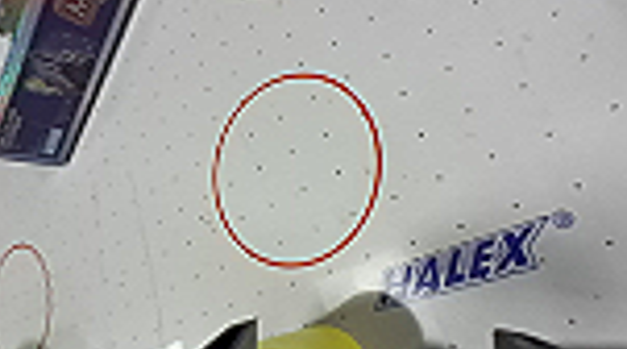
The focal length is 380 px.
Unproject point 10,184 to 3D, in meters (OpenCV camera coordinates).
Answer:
(-0.346, 0.012, 0.440)

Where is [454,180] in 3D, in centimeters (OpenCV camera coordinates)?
(7.2, 0.3, 18.8)

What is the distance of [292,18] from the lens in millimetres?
255

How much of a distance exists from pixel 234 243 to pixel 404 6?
0.606 feet

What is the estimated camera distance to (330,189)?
0.226 meters

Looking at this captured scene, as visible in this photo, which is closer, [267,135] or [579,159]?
[579,159]

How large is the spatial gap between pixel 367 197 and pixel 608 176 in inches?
4.39

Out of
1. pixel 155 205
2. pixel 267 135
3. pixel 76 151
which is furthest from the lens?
pixel 76 151

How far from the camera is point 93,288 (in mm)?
338

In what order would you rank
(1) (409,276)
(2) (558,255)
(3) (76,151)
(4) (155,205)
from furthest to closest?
(3) (76,151) > (4) (155,205) > (1) (409,276) > (2) (558,255)

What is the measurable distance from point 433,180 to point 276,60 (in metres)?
0.137

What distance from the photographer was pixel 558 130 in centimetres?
16.7

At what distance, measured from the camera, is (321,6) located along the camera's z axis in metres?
0.244

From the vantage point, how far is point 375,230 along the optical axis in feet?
0.681

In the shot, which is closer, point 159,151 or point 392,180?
point 392,180

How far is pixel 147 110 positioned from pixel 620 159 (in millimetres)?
326

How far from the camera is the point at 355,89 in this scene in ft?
0.737

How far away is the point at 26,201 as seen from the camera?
16.36 inches

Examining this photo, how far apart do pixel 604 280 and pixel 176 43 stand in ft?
1.071

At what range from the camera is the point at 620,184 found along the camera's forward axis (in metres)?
0.152

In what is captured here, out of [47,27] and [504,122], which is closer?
[504,122]

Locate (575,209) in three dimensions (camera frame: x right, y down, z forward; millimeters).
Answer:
(115, 16, 160)

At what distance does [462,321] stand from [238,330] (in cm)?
12.5
